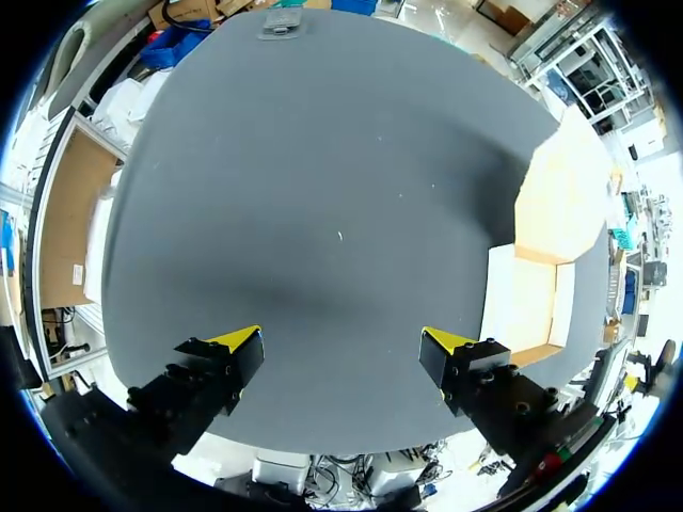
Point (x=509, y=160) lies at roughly 251 mm from the camera.
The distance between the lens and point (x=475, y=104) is 254 mm.
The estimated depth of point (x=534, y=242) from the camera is 185 mm.
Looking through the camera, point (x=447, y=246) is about 219 mm away.
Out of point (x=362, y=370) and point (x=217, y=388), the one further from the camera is point (x=362, y=370).
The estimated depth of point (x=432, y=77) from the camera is 247 mm.
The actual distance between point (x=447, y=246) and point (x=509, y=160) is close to 195 mm.
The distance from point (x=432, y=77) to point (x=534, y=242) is 272 mm.
